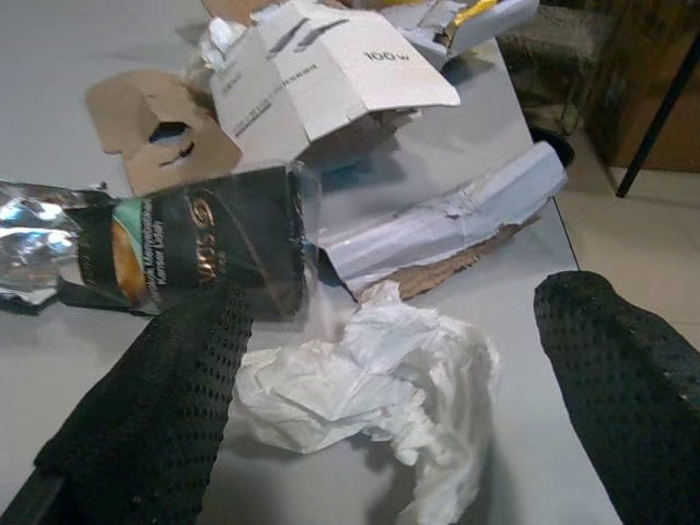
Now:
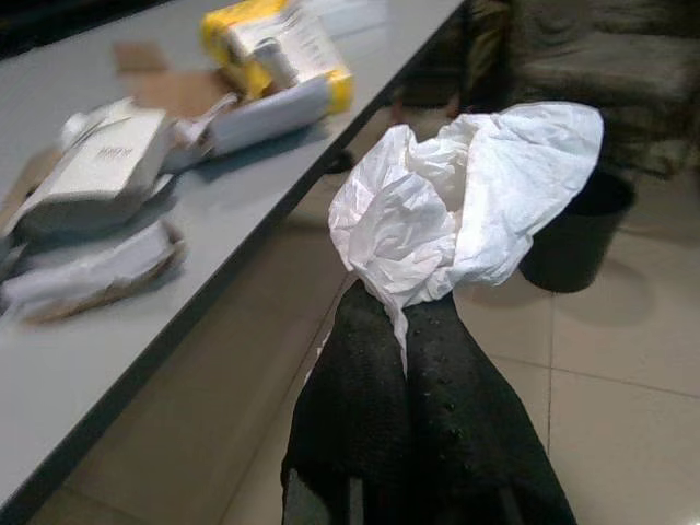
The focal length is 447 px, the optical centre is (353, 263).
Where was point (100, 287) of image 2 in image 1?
[475, 240]
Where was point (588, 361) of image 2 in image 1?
hidden
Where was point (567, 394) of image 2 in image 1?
hidden
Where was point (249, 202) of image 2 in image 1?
[490, 135]
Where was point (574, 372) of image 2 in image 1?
hidden
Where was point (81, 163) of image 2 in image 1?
[354, 73]
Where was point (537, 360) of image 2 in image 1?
hidden
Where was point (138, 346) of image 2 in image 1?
hidden
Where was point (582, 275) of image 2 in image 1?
hidden
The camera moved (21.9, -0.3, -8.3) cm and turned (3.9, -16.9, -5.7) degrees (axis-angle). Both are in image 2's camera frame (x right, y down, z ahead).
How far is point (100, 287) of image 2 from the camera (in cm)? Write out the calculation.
Match in image 1: (475, 240)
Lens distortion: small
Corrected for the turn = (475, 240) rotated by (-3.9, 16.9, 5.7) degrees = (634, 291)
Disparity in x = 634 - 100 = 534 px
Pixels from centre = 634 - 353 = 281 px
Depth = (focal length · move right - pixels from centre · move ahead) / disparity = (447 · 21.9 - 281 · (-8.3)) / 534 = (9789.3 - (-2332.3)) / 534 = 12121.6 / 534 = 22.7 cm
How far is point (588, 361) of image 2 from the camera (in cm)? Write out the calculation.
Match in image 1: hidden, so can't triangulate
Depth ≈ 91.4 cm
